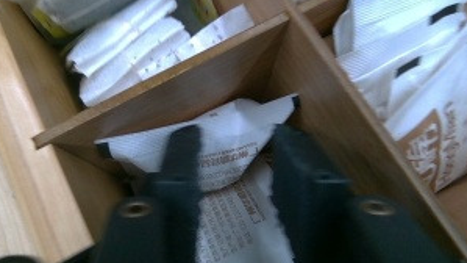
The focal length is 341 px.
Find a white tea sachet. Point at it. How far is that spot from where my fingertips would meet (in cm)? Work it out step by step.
Where the fingertips would meet: pixel (236, 148), depth ≈ 11.2 cm
White tea sachet: pixel (222, 148), depth ≈ 9.5 cm
Forward = object depth - fingertip depth = 9.5 - 11.2 = -1.7 cm
Right of the fingertips ≈ -0.5 cm
Down from the fingertips ≈ -0.1 cm
Total distance = √(forward² + right² + down²) = √((-1.7)² + (-0.5)² + (-0.1)²) = 1.8 cm
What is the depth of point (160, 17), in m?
0.114
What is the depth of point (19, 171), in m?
0.079
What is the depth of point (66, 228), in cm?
7.5
